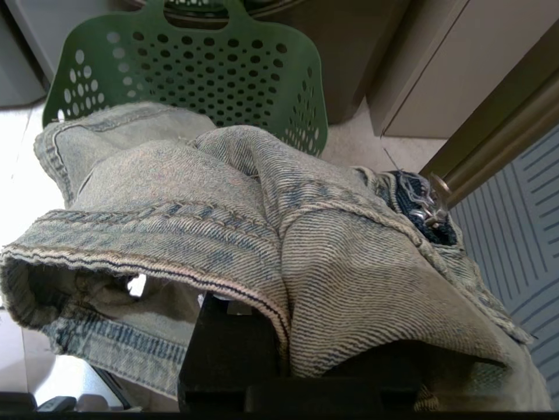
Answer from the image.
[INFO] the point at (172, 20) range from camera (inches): 22.4
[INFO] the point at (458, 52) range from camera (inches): 27.1
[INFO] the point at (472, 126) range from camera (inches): 16.2
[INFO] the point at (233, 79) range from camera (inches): 26.4
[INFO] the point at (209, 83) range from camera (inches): 26.7
